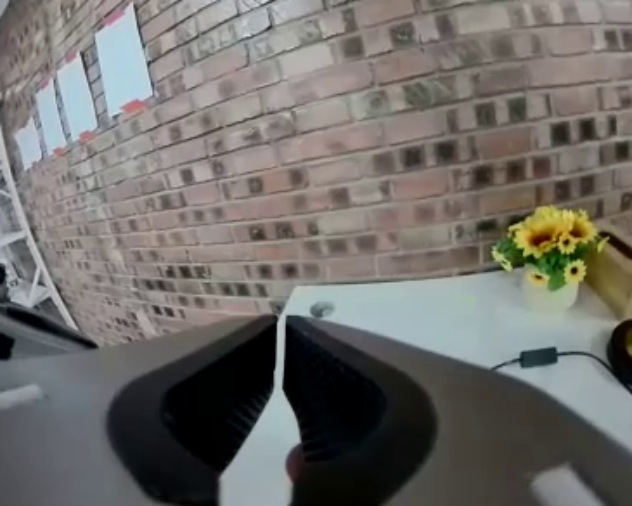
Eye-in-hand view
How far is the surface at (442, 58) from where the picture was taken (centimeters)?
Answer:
Somewhere near 38.9cm.
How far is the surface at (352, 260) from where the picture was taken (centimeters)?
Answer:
Somewhere near 64.4cm.
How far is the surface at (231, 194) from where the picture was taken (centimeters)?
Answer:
Somewhere near 62.8cm.
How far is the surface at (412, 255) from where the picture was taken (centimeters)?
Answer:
Somewhere near 60.5cm.
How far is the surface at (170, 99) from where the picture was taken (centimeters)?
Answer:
Somewhere near 53.1cm.
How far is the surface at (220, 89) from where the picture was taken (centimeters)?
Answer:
Somewhere near 49.8cm.
